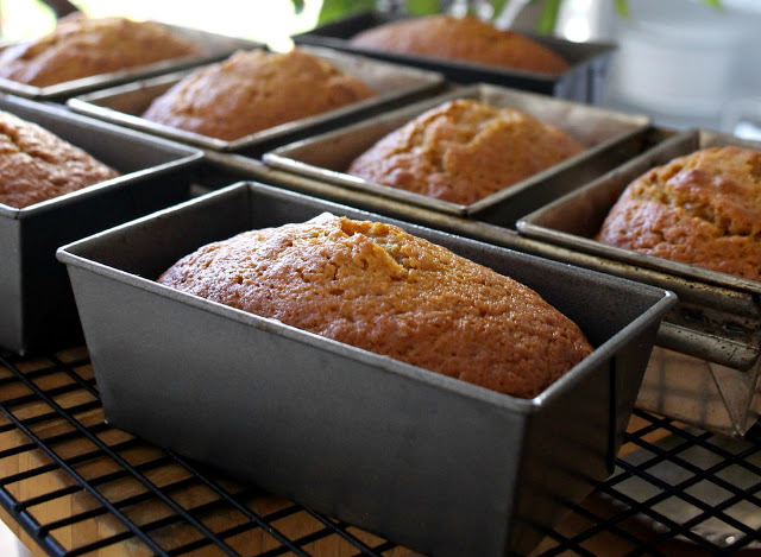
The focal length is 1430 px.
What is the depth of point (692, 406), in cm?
52.0
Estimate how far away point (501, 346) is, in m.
0.47
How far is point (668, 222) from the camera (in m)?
0.56
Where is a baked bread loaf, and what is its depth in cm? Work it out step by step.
Position in the image: (390, 298)
Endpoints: (187, 255), (590, 352)
Size in pixels = sqrt((590 - 187)^2 + (352 - 255)^2) = 415 px
Real size ≈ 13.9 cm
Depth = focal length * real size / size in pixels = 1430 * 13.9 / 415 = 47.9 cm
